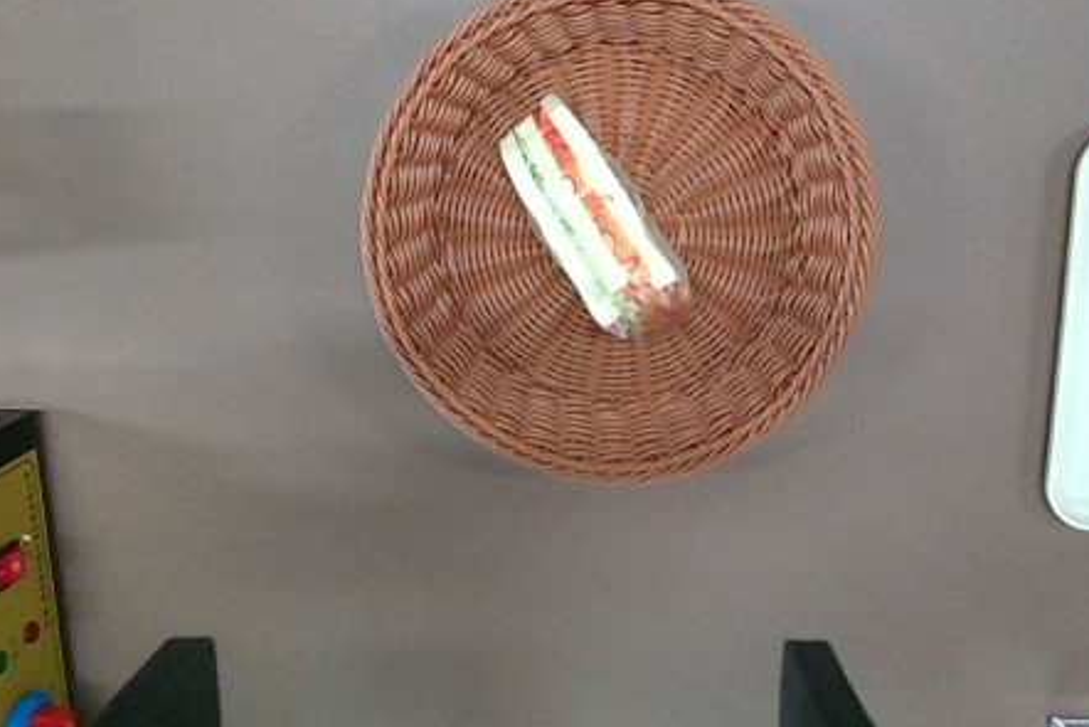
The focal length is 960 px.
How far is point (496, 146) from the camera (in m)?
0.58
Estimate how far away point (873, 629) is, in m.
0.66
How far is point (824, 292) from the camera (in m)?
0.56
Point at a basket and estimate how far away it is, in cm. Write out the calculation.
Location: (723, 114)
Edge pixels: (363, 224), (875, 224)
Span in pixels = 875 - 363 = 512 px
True span ≈ 29.2 cm
Depth = focal length × true span / span in pixels = 960 × 29.2 / 512 = 54.8 cm
